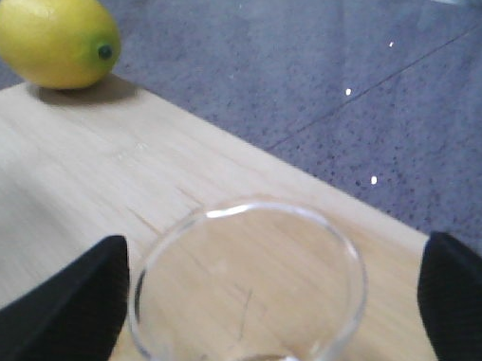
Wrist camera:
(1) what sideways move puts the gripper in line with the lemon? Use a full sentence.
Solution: The left/right gap between the gripper fingers and the lemon measures 12.6cm to the left.
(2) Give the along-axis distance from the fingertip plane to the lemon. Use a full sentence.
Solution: Measured along the approach axis, the fingertips are short of the lemon by 17.3cm.
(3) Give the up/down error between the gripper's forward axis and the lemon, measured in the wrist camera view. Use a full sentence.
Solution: In the wrist camera image, the vertical offset of the lemon from the gripper's pointing line is 3.2cm up.
